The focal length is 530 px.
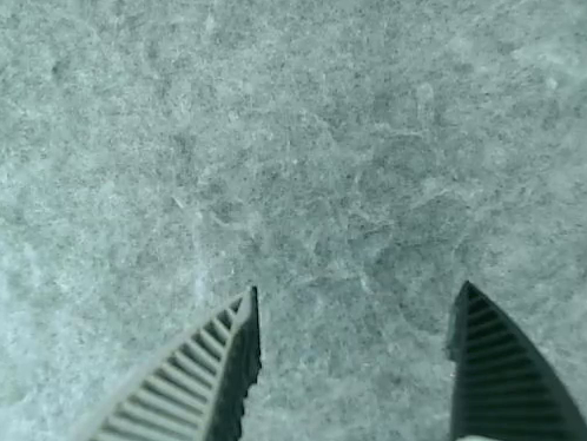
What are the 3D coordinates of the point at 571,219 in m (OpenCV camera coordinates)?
(0.090, 0.000, 0.170)

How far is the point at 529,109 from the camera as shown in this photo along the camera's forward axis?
0.177 m

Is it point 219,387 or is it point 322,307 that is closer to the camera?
point 219,387

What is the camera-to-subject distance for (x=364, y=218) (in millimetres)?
173

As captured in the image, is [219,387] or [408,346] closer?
[219,387]

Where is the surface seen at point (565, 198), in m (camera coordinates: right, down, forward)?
(0.089, -0.007, 0.171)

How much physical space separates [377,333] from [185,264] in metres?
0.065

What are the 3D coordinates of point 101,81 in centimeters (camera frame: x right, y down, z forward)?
(-6.5, -4.7, 18.7)

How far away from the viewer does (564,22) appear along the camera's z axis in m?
0.181

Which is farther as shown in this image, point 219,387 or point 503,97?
point 503,97

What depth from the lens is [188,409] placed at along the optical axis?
0.090m

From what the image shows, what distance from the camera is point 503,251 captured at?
169mm

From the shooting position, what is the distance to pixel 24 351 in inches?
6.76

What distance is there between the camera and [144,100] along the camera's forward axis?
7.27 inches

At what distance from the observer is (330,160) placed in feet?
0.581

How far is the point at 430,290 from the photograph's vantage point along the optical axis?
16.8cm

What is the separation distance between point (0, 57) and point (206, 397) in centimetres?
15.7

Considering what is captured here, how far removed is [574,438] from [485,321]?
1.41 inches

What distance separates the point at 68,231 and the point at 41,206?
1.3cm

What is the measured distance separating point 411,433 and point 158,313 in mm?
88
